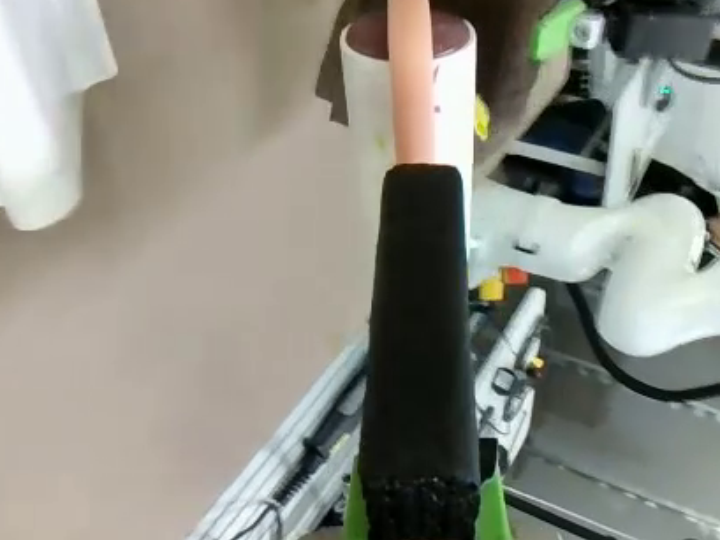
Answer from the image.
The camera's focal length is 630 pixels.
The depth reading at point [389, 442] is 3.9 inches.
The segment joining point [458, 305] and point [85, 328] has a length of 10.2 inches.
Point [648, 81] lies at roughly 83.0 inches from the camera.
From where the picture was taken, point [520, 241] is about 34.9 inches away.
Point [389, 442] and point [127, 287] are 10.8 inches apart.
